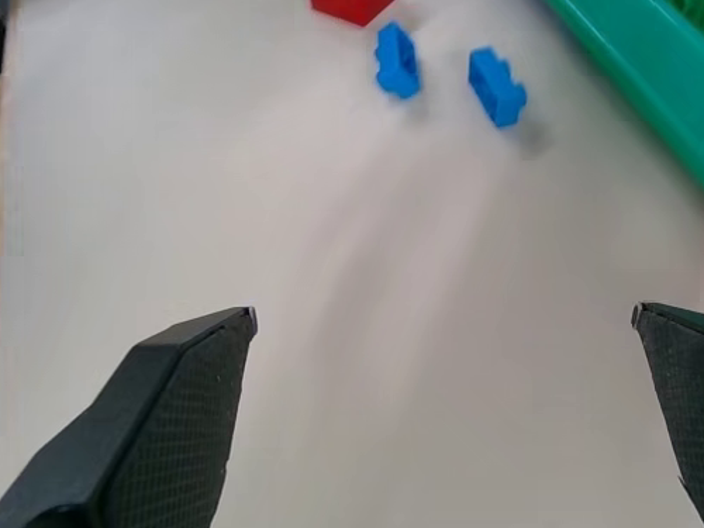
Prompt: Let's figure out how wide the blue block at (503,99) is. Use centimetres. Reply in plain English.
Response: 1.5 cm or so.

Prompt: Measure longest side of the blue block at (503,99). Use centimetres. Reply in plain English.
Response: Around 3.2 cm long.

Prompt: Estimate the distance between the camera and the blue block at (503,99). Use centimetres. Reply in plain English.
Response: 20.6 cm, roughly.

